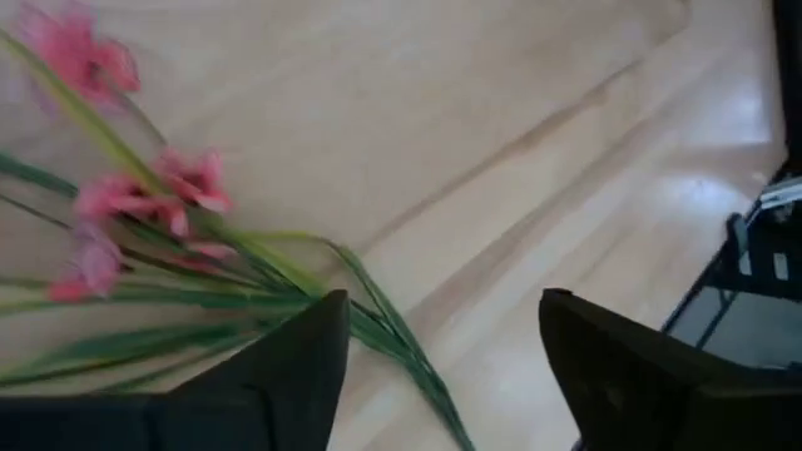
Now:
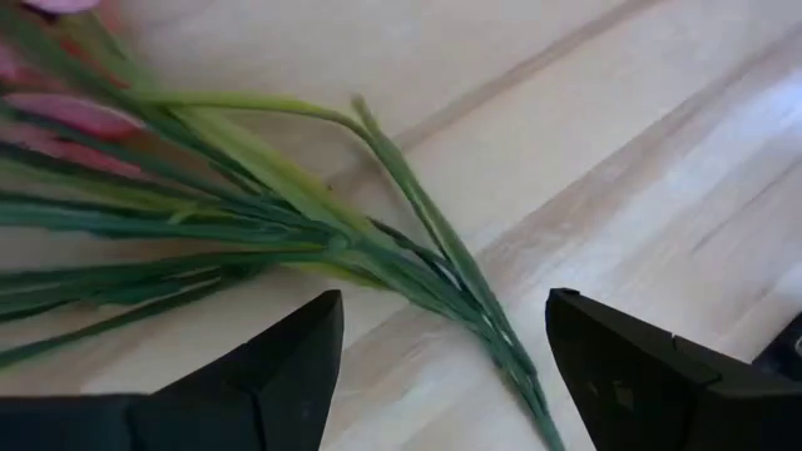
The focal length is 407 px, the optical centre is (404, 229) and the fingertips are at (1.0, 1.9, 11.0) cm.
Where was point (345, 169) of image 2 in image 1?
[323, 267]
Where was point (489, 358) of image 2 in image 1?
[417, 384]
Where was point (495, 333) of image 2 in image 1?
[418, 364]
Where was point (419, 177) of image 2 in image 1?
[367, 269]
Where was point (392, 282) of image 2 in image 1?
[352, 332]
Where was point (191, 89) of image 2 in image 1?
[251, 229]
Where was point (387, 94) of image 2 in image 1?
[350, 227]
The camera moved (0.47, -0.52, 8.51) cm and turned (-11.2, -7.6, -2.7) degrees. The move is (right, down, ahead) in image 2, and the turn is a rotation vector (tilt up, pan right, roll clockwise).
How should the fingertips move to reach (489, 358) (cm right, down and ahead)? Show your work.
Match in image 1: (417, 384)
Lens distortion: small
Corrected for the turn = (417, 384) rotated by (11.2, 7.6, 2.7) degrees = (464, 301)
Parallax in y = 301 - 358 = -57 px
Pixels from centre = 301 - 229 = 72 px
Depth = (focal length * move down - pixels from centre * move ahead) / parallax = (407 * (-0.52) - 72 * 8.51) / (-57) = (-211.64 - 612.72) / (-57) = -824.36 / (-57) = 14.5 cm
Right of the camera = (x - centre x) * depth / focal length = (489 - 404) * 14.5 / 407 = 3.0 cm
Down from the camera = (y - centre y) * depth / focal length = (358 - 229) * 14.5 / 407 = 4.6 cm
From the fingertips = (right, down, depth) - fingertips = (3.0, 4.6, 14.5) - (1.0, 1.9, 11.0) = (2.0, 2.7, 3.5) cm
Would closing now pinch that exact spot? no
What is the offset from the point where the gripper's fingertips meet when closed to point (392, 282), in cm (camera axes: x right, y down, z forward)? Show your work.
Match in image 1: (352, 332)
Lens distortion: small
Corrected for the turn = (352, 332) rotated by (11.2, 7.6, 2.7) degrees = (404, 249)
Parallax in y = 249 - 282 = -33 px
Pixels from centre = 249 - 229 = 20 px
Depth = (focal length * move down - pixels from centre * move ahead) / parallax = (407 * (-0.52) - 20 * 8.51) / (-33) = (-211.64 - 170.2) / (-33) = -381.84 / (-33) = 11.6 cm
Right of the camera = (x - centre x) * depth / focal length = (392 - 404) * 11.6 / 407 = -0.3 cm
Down from the camera = (y - centre y) * depth / focal length = (282 - 229) * 11.6 / 407 = 1.5 cm
From the fingertips = (right, down, depth) - fingertips = (-0.3, 1.5, 11.6) - (1.0, 1.9, 11.0) = (-1.3, -0.4, 0.6) cm
Would closing now pinch that exact spot? maybe
